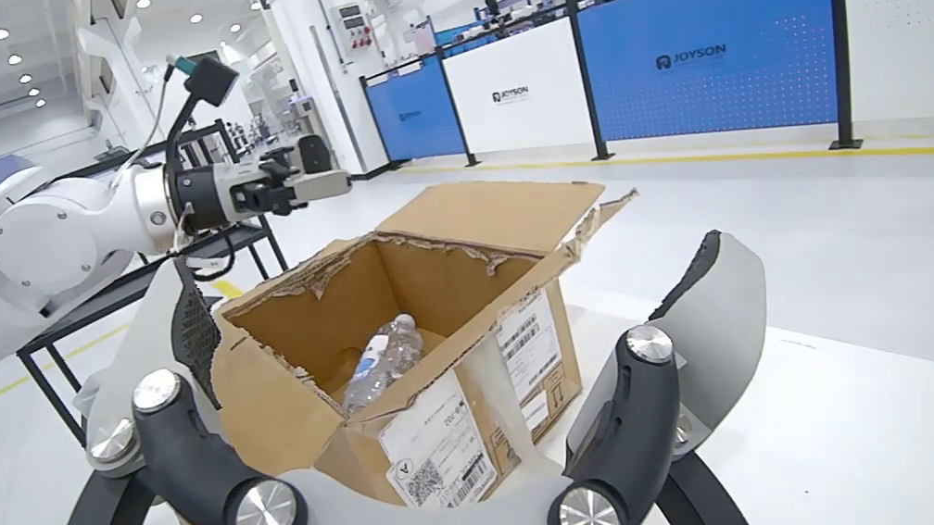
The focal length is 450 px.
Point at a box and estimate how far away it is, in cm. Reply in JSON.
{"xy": [472, 257], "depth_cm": 49.0}
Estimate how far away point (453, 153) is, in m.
4.369
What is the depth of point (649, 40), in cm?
271.6
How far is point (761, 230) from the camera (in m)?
1.752
